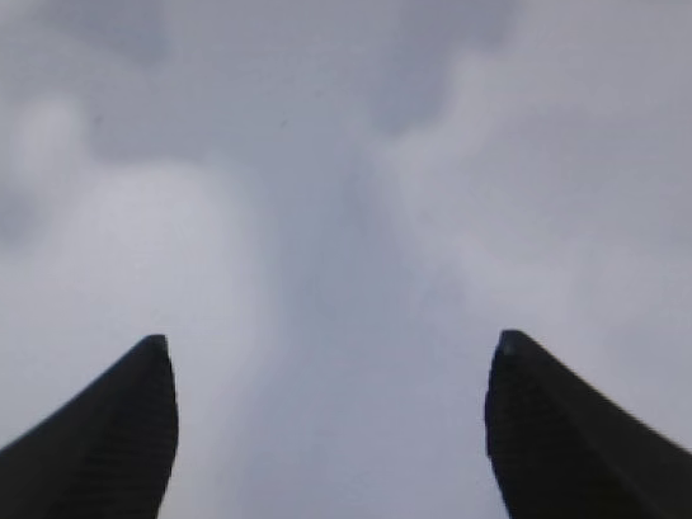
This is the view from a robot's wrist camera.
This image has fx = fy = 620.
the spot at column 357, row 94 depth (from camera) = 19.7 cm.
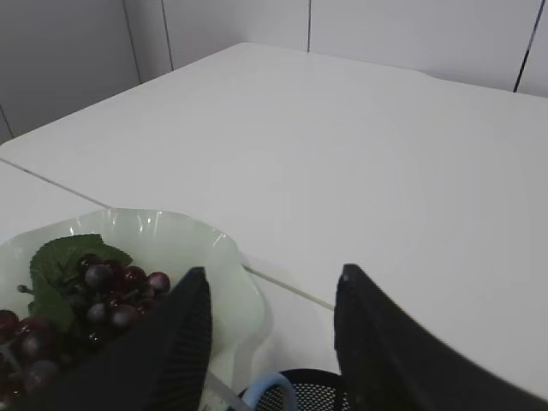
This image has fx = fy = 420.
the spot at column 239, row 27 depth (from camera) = 93.8 cm.
